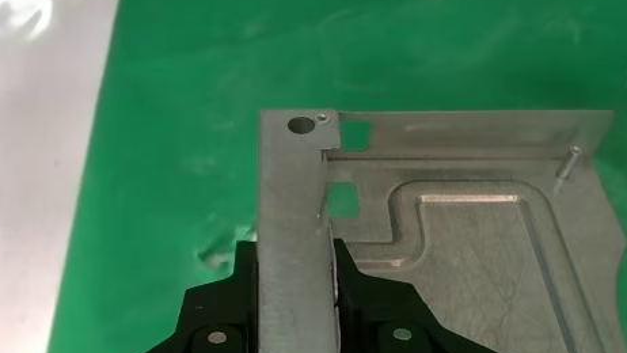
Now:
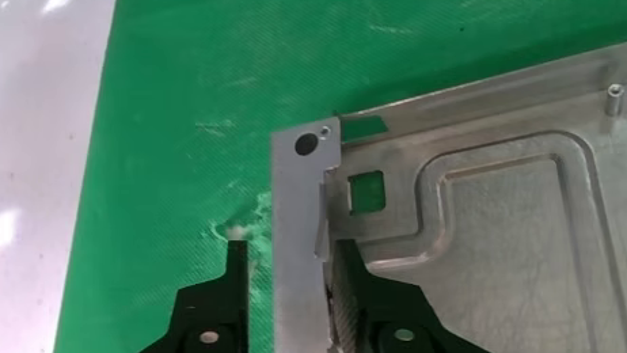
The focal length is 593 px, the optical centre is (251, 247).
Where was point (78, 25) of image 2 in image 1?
[69, 58]
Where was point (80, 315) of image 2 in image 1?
[71, 330]
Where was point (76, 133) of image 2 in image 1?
[63, 159]
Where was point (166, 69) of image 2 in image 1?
[155, 111]
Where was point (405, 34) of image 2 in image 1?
[366, 94]
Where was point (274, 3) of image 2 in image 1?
[254, 58]
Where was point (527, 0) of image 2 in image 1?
[467, 72]
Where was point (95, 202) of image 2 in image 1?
[87, 228]
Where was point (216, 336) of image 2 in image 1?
on the gripper
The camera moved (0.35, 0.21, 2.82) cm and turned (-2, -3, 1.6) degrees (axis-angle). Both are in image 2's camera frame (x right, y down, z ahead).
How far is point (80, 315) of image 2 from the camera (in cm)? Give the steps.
Same point in image 1: (71, 330)
Lens distortion: small
With the camera's turn undone = (71, 330) rotated by (2, 3, -1.6) degrees = (107, 312)
Shift in x = 107 - 80 = 27 px
Pixels from centre = 107 - 251 = -144 px
Depth = (focal length * move right - pixels from centre * move ahead) / shift = (593 * 0.35 - (-144) * 2.82) / 27 = (207.55 - (-406.08)) / 27 = 613.63 / 27 = 22.7 cm
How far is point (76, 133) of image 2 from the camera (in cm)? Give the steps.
Same point in image 1: (63, 159)
Lens distortion: small
With the camera's turn undone = (63, 159) rotated by (2, 3, -1.6) degrees = (93, 144)
Shift in x = 93 - 76 = 17 px
Pixels from centre = 93 - 251 = -158 px
Depth = (focal length * move right - pixels from centre * move ahead) / shift = (593 * 0.35 - (-158) * 2.82) / 17 = (207.55 - (-445.56)) / 17 = 653.11 / 17 = 38.4 cm
